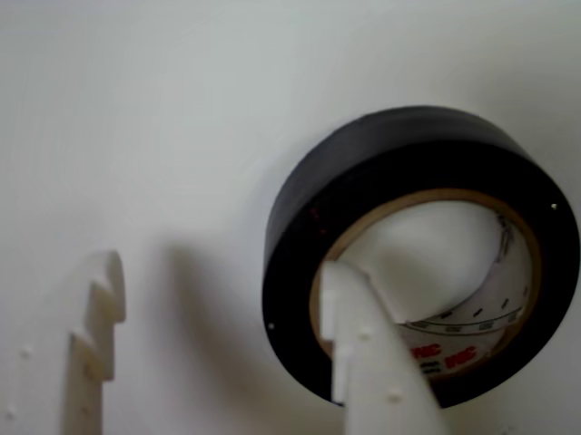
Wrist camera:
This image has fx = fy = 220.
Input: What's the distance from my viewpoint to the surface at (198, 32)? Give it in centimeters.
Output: around 10.1 cm
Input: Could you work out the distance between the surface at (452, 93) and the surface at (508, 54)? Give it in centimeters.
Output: around 3.2 cm
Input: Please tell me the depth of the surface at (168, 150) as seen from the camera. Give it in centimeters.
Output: around 11.0 cm
